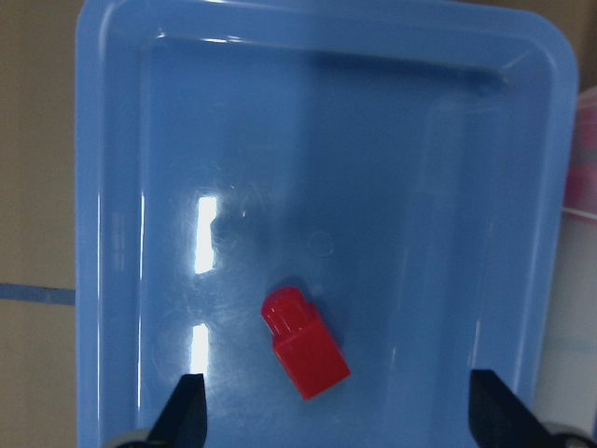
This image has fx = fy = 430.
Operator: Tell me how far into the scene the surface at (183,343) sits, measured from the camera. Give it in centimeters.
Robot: around 26.4 cm
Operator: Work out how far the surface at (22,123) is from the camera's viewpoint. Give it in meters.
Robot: around 0.237 m
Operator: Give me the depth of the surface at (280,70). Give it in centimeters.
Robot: around 24.4 cm
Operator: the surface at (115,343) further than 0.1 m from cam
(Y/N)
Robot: Y
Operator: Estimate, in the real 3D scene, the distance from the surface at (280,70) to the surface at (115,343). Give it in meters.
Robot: around 0.179 m
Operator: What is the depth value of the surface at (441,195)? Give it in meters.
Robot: around 0.263 m
